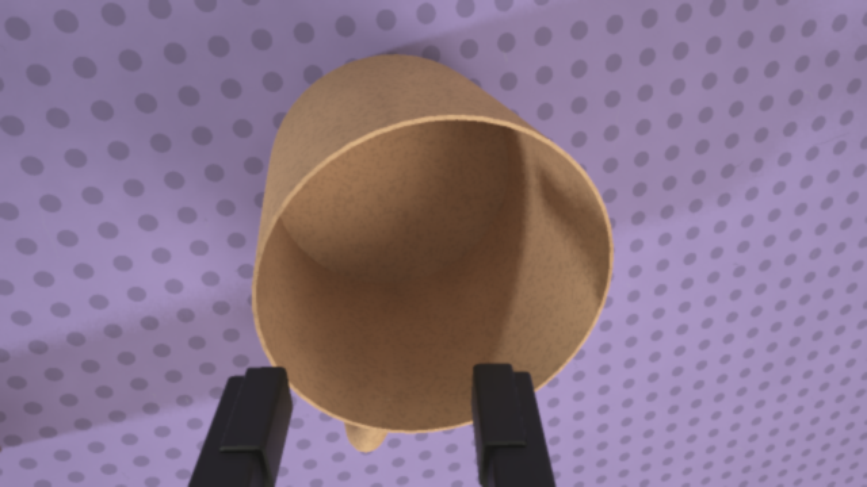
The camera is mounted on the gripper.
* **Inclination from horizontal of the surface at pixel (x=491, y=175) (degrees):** 0°
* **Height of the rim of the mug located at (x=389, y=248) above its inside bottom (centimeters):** 8.7 centimetres
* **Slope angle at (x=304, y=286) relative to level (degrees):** 89°
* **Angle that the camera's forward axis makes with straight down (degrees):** 30°
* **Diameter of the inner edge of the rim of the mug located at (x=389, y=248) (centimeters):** 9.7 centimetres
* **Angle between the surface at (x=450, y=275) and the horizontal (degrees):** 89°
